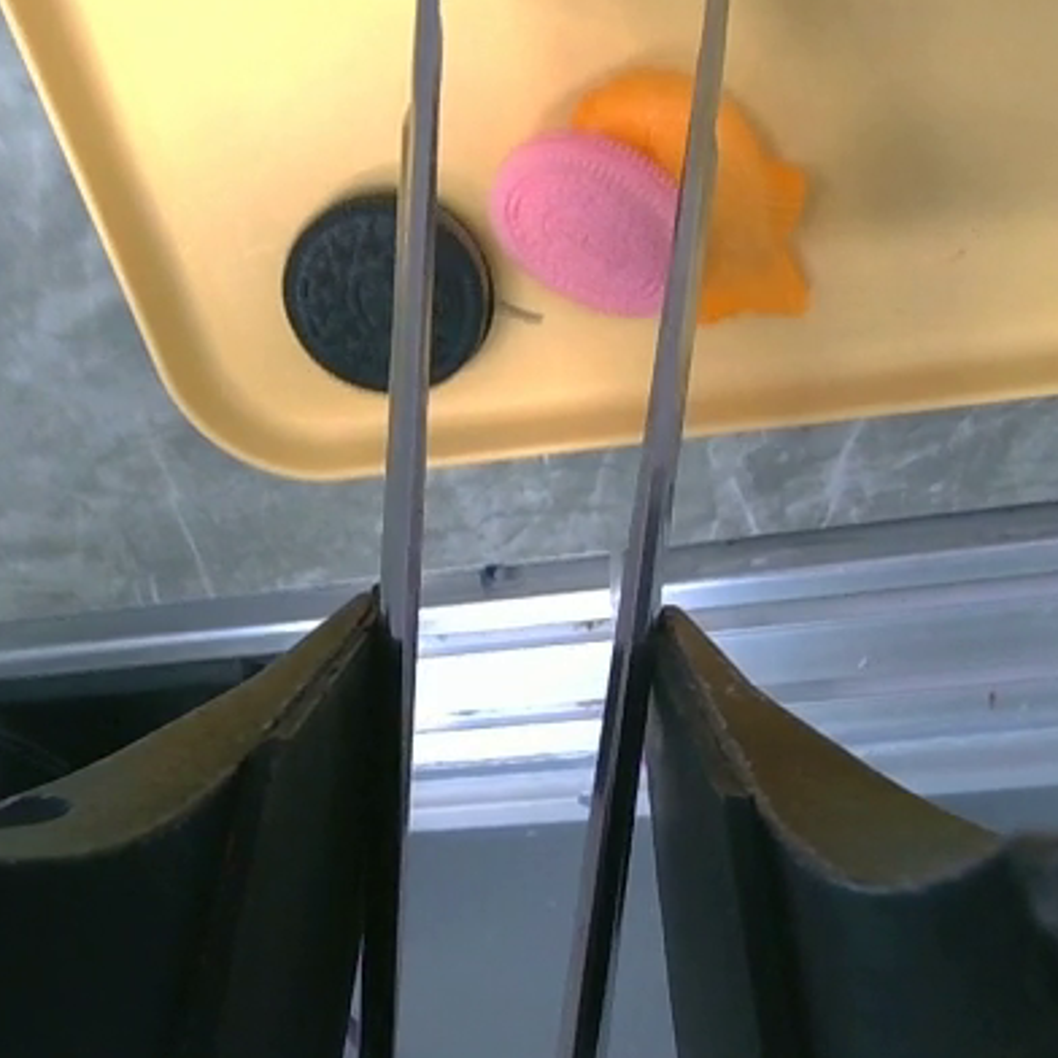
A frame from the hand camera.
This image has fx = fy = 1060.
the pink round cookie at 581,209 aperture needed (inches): 1.5
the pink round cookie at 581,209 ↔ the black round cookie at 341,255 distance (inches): 2.1
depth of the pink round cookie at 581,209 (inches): 8.2
